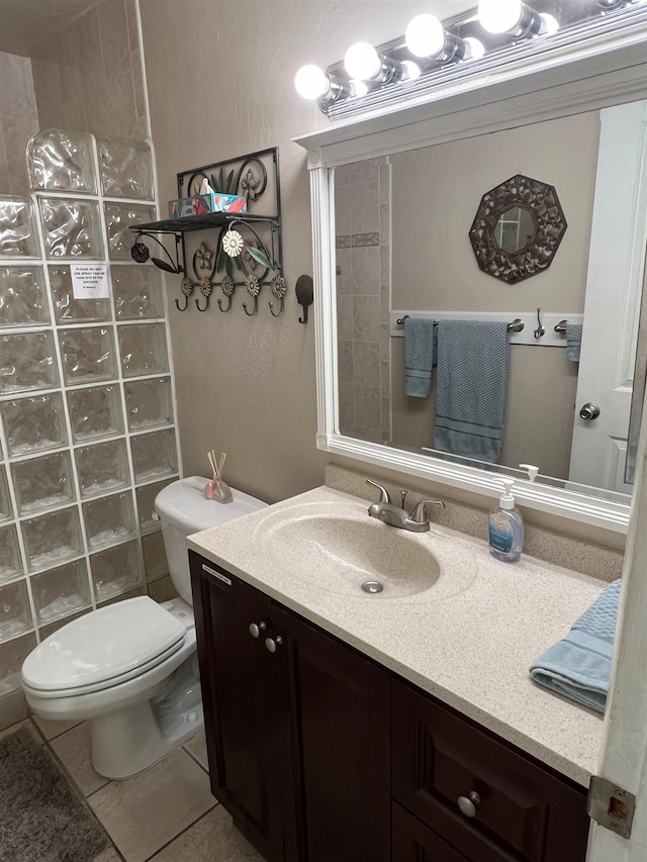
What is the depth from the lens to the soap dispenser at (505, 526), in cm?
116.8
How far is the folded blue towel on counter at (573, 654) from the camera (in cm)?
81.2
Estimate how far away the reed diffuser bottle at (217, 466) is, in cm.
188.3
